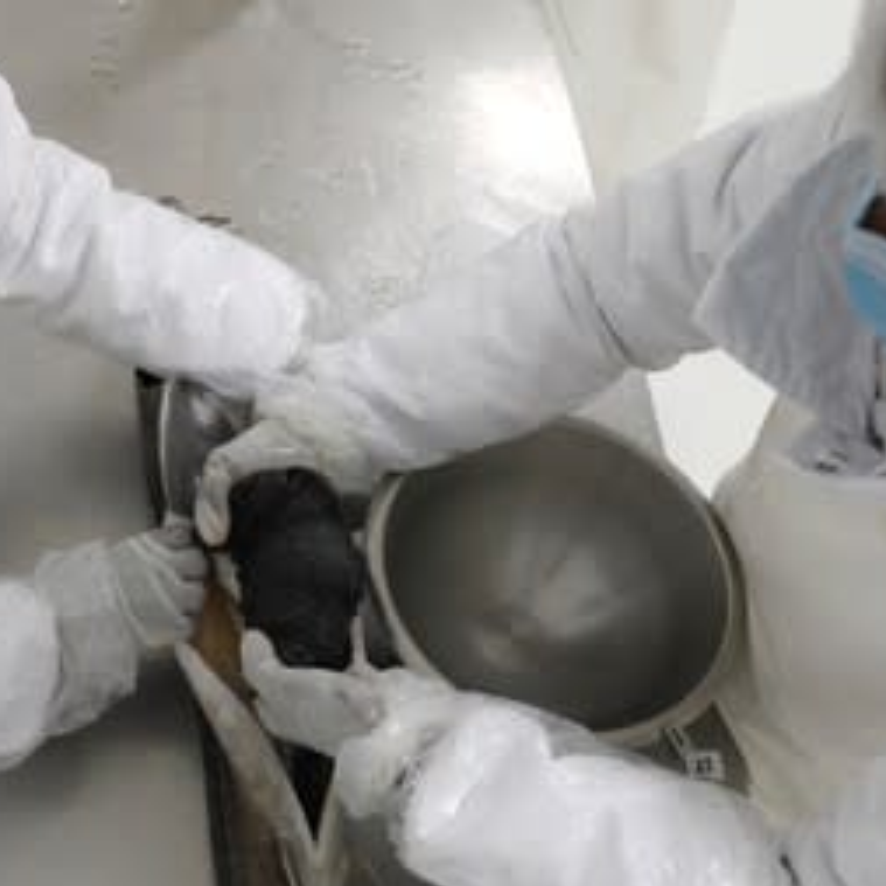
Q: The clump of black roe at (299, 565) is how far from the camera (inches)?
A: 61.0 in from the camera.
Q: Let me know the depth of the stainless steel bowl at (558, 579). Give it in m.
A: 1.701 m from the camera.
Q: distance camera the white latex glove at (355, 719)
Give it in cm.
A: 145.5 cm, roughly.
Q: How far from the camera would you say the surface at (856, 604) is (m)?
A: Around 1.422 m.
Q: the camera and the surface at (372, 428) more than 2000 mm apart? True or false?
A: False.
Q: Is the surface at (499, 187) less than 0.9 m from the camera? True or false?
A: False.
